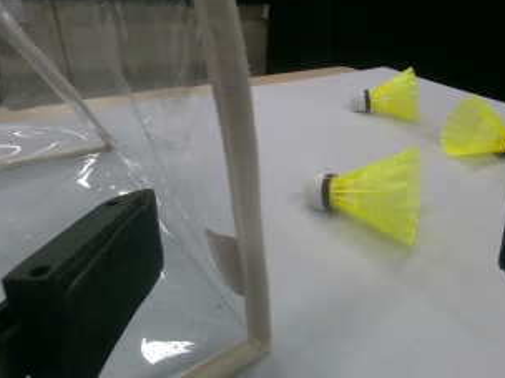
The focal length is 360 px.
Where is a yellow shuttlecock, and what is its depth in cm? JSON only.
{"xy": [372, 193], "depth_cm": 23.1}
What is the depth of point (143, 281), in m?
0.08
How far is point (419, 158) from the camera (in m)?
0.37
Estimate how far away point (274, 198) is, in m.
0.28
